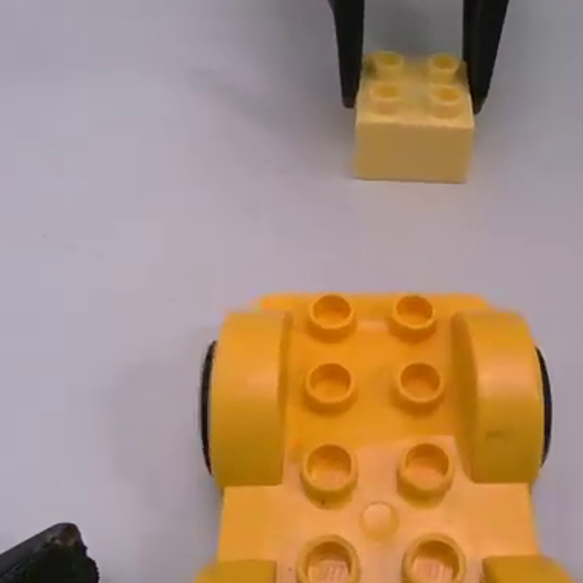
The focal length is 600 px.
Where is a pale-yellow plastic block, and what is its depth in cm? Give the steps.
Position in the image: (415, 118)
Edge pixels: (411, 179), (417, 58)
Apparent span = √((417 - 411)² + (179 - 58)²) = 121 px
True span ≈ 3.6 cm
Depth = focal length × true span / apparent span = 600 × 3.6 / 121 = 17.9 cm
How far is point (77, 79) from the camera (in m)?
0.205
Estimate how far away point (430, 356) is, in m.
0.116
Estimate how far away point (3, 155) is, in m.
0.180
